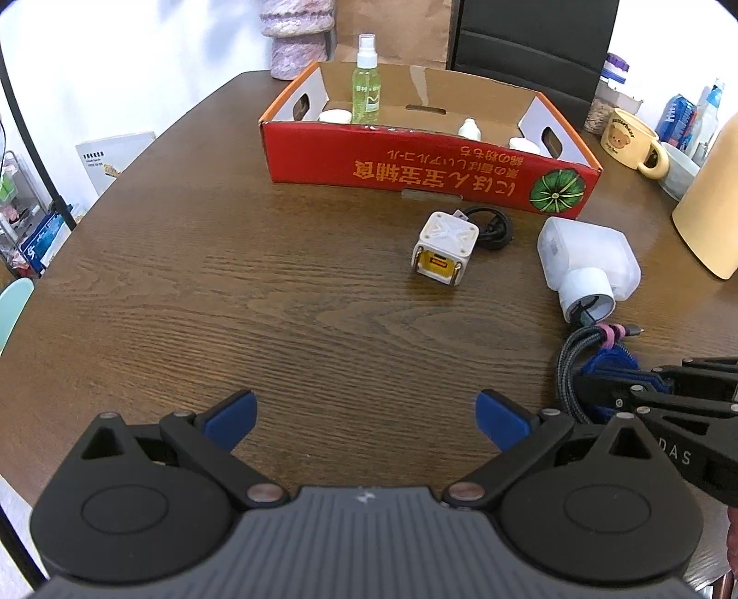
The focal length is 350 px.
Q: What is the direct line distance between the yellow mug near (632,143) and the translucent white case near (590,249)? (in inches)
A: 14.7 in
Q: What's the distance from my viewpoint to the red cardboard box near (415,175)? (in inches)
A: 11.9 in
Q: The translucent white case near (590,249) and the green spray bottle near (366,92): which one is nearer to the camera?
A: The translucent white case
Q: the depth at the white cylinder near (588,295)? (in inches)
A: 8.3 in
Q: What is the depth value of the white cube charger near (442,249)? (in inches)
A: 9.2 in
